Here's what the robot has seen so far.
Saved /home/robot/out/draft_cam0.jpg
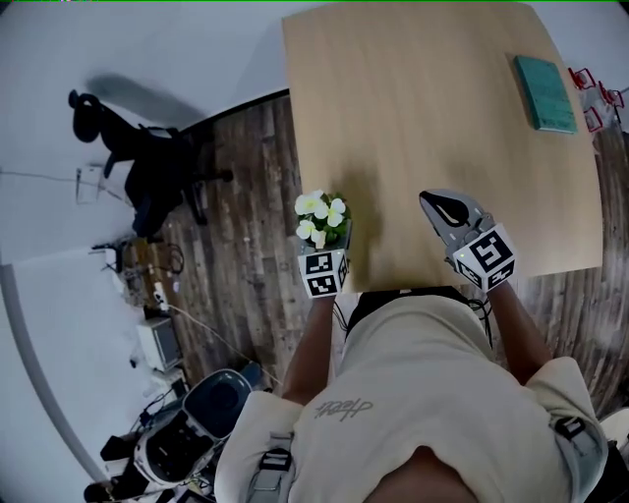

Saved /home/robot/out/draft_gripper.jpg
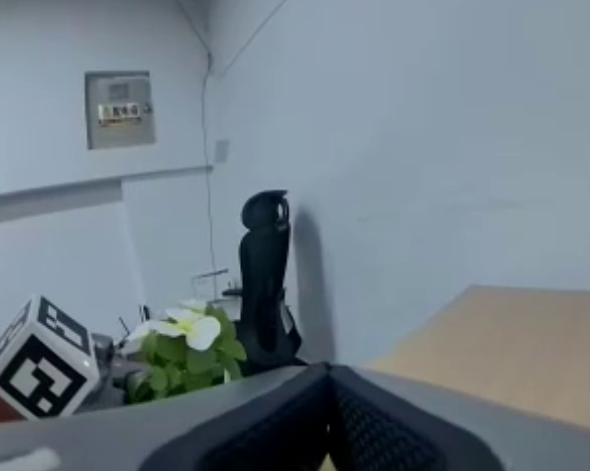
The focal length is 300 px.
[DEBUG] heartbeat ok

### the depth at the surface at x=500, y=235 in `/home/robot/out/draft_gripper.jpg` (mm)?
714 millimeters.

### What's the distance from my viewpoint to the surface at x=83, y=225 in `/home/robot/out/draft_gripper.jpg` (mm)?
1745 millimeters.

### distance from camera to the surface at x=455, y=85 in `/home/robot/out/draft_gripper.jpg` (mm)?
724 millimeters.

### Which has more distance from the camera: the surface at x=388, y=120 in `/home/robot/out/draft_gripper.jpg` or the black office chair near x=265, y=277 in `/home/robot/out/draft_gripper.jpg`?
The black office chair near x=265, y=277 in `/home/robot/out/draft_gripper.jpg`.

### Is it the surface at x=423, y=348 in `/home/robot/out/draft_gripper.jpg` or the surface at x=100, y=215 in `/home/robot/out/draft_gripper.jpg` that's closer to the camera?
The surface at x=423, y=348 in `/home/robot/out/draft_gripper.jpg`.

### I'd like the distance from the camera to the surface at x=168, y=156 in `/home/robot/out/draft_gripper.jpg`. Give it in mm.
1942 millimeters.

